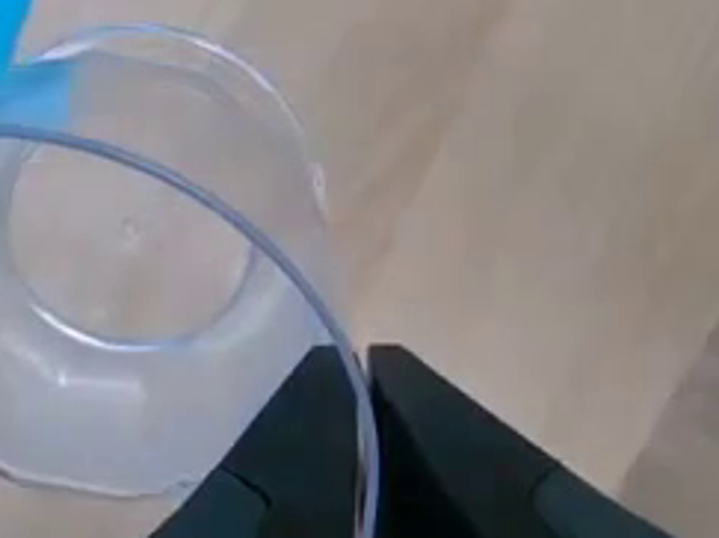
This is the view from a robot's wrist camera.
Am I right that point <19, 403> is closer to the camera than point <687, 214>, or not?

yes

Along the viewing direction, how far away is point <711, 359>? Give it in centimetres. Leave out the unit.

38

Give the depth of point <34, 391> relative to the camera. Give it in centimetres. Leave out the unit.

15

